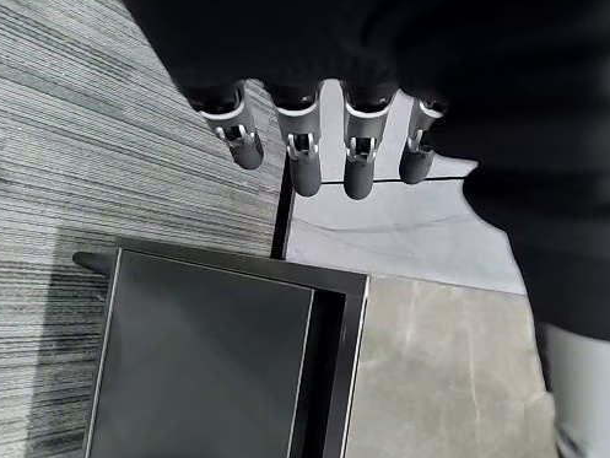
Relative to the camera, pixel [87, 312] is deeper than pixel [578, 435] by 63.9 cm.
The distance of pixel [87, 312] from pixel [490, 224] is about 78.2 cm.
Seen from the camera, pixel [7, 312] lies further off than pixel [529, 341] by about 44.3 cm.
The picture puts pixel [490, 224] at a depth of 7.1 cm.
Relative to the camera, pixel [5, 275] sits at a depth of 63.3 cm.
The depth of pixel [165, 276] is 46.1 cm.
